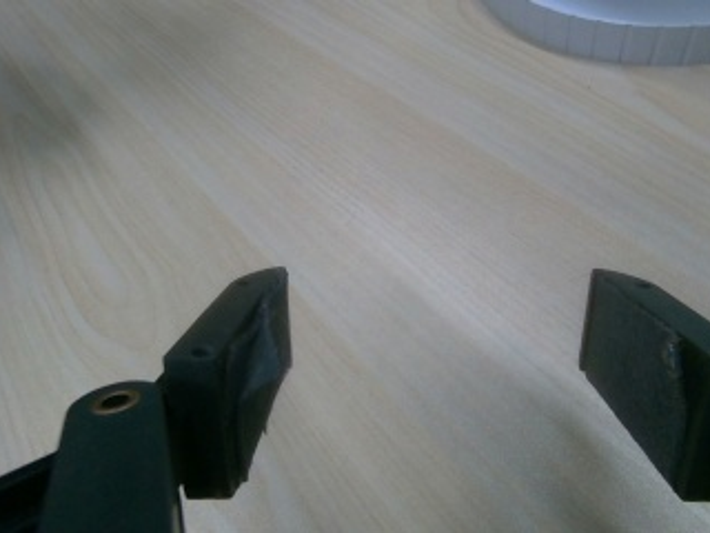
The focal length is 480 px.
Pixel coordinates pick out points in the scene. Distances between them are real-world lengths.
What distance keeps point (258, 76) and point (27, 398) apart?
0.156 m

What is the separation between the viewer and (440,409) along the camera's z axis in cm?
12.8

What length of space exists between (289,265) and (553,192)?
91 millimetres

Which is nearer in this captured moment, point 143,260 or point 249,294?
point 249,294

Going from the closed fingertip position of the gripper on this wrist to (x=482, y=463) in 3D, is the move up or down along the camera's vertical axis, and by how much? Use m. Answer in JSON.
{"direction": "down", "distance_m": 0.043}

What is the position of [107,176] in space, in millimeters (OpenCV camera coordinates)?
(-106, -39, 216)

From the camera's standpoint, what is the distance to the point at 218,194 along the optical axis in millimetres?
192

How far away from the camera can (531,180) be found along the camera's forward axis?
0.156 m

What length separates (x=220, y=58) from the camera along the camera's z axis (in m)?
0.239

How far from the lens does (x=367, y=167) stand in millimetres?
178

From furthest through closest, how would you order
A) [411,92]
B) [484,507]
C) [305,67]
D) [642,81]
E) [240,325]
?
[305,67] > [411,92] > [642,81] > [484,507] > [240,325]

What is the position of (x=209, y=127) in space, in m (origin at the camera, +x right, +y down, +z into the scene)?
(-0.063, -0.060, 0.214)

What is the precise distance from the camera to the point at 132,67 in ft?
0.841

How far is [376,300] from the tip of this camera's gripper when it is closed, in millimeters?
40

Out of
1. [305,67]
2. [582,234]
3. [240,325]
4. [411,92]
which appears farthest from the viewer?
[305,67]

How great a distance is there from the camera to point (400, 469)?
12.4cm

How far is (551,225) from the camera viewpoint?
0.481 ft

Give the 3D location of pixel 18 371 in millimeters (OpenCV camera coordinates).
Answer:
(-115, 36, 174)

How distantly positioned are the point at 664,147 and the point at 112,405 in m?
0.166

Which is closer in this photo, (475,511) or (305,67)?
(475,511)

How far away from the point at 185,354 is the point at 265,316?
0.061 feet

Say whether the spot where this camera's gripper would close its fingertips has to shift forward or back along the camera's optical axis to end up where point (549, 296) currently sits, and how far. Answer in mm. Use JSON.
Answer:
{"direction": "forward", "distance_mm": 24}

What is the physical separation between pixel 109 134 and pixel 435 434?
20.0cm

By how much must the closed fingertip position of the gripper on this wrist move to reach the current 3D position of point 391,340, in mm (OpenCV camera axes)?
(-7, 15, 31)

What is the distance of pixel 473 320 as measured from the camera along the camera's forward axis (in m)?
0.138

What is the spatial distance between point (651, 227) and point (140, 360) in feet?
0.543
